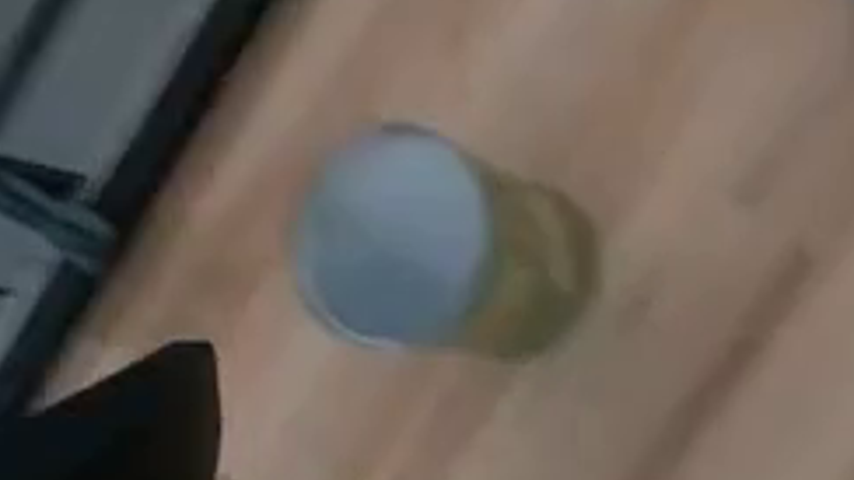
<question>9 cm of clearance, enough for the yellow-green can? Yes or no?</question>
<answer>Yes.</answer>
